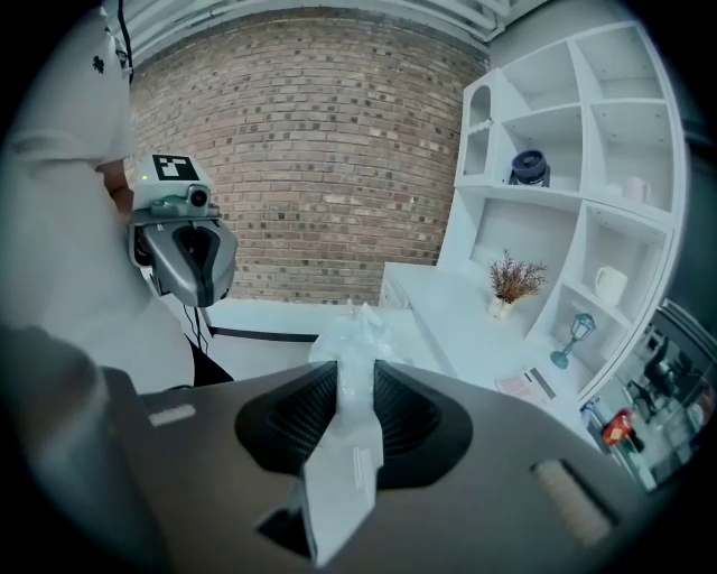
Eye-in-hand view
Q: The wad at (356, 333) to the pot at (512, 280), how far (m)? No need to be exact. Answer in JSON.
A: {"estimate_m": 0.68}
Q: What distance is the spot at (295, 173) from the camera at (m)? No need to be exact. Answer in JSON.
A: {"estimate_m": 0.85}
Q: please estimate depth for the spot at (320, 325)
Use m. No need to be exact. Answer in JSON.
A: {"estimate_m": 1.35}
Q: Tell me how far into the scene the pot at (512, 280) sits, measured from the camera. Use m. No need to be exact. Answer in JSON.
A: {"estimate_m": 0.49}
